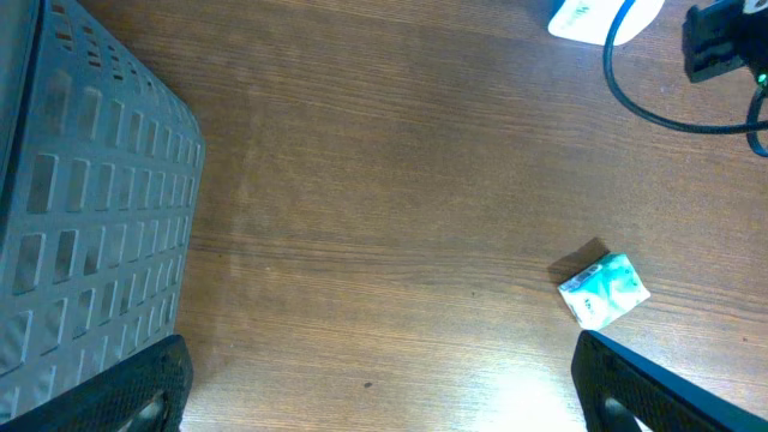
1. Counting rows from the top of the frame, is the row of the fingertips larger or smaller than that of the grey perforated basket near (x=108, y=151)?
Larger
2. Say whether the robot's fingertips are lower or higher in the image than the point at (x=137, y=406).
Higher
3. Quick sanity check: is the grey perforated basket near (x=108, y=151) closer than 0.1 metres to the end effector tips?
No
